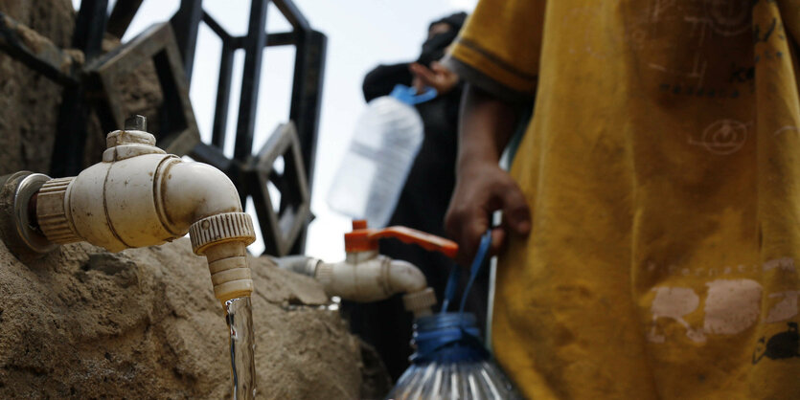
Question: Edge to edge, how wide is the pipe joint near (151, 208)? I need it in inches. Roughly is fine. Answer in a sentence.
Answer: Width-wise, the pipe joint near (151, 208) comes in at 2 in.

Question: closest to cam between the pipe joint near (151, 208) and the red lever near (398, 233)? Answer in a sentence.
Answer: Of the pipe joint near (151, 208) and the red lever near (398, 233), the shallower in depth is the pipe joint.

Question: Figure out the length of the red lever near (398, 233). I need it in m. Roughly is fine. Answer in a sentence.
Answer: The object referred to as the red lever near (398, 233) is roughly 0.09 m long.

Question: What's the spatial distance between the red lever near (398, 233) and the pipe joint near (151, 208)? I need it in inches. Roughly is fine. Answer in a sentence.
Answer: The red lever near (398, 233) and the pipe joint near (151, 208) sit about 11 in from each other.

